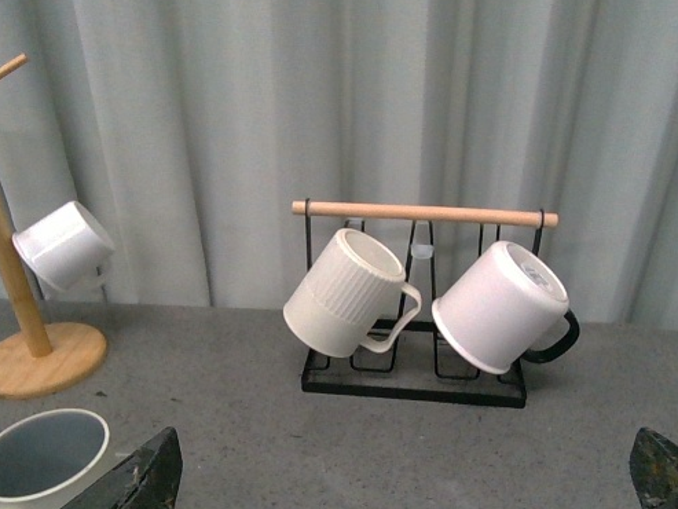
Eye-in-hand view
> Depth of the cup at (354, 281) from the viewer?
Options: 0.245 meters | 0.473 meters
0.473 meters
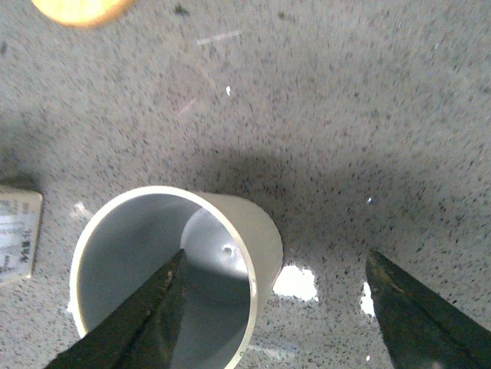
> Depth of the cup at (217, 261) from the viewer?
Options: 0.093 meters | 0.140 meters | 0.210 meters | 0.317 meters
0.210 meters
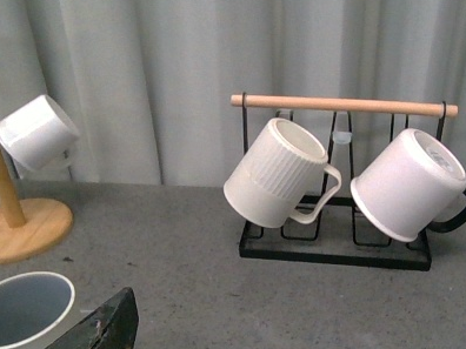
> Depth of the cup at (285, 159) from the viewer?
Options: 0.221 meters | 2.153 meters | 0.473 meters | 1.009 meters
0.473 meters
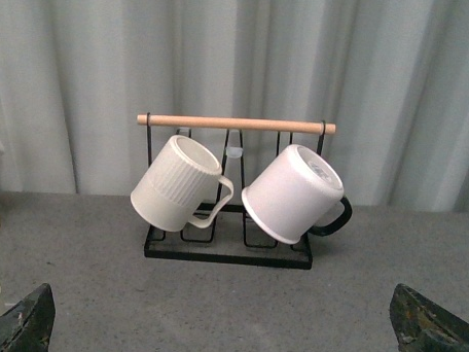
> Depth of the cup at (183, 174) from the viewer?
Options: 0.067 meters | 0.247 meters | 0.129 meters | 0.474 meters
0.474 meters
